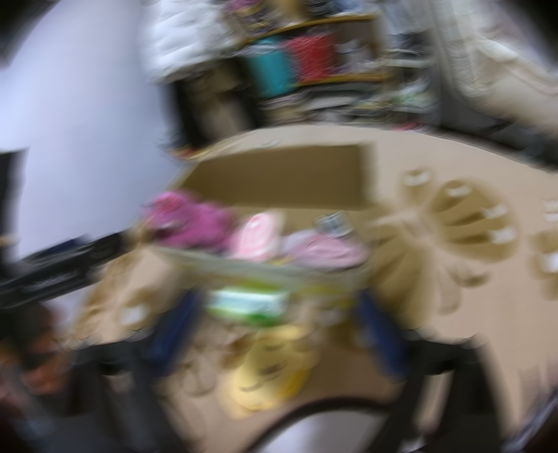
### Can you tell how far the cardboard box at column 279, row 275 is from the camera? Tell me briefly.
It's 17.3 centimeters away.

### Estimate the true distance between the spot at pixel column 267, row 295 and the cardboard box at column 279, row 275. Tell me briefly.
It comes to 4.2 centimeters.

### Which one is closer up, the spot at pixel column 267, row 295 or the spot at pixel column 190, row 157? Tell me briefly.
The spot at pixel column 267, row 295 is in front.

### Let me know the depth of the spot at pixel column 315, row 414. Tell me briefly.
Approximately 15.4 centimeters.

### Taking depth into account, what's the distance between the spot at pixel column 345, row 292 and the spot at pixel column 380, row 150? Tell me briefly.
It comes to 32.4 centimeters.

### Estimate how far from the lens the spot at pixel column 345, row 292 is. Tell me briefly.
Somewhere near 17.3 centimeters.

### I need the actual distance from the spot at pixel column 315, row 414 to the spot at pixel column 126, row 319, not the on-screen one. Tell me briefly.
It comes to 33.1 centimeters.

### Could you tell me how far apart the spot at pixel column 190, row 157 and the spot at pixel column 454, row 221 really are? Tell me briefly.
130.5 centimeters or so.

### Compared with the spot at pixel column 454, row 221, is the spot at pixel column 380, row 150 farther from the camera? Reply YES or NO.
YES

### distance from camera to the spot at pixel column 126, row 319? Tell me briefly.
Its depth is about 28.4 centimeters.

